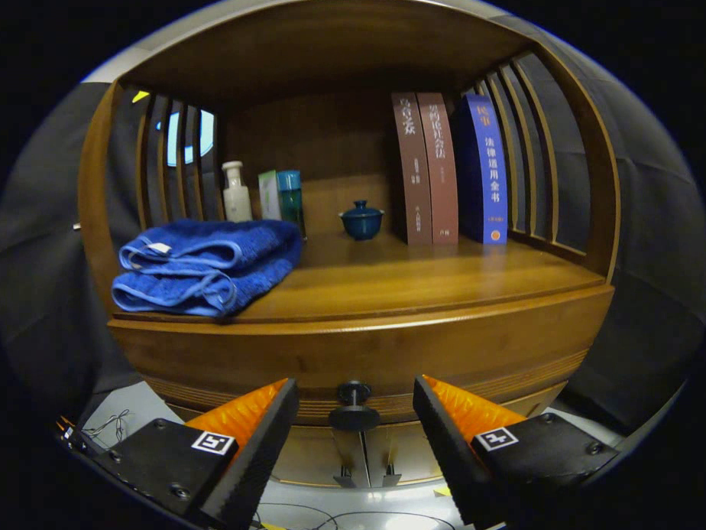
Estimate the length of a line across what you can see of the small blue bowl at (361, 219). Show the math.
True size ≈ 6.0 cm
Edge pixels: (345, 211), (378, 230)
Apparent size = √((378 - 345)² + (230 - 211)²) = 38 px
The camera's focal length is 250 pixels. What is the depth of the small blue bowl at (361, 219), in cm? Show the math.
Distance = focal length · true size / apparent size = 250 · 6.0 / 38 = 39.5 cm
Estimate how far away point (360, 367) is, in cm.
16.2
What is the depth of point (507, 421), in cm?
7.3
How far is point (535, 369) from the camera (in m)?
0.167
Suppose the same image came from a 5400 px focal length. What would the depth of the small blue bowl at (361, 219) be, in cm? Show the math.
Distance = focal length · true size / apparent size = 5400 · 6.0 / 38 = 852.6 cm
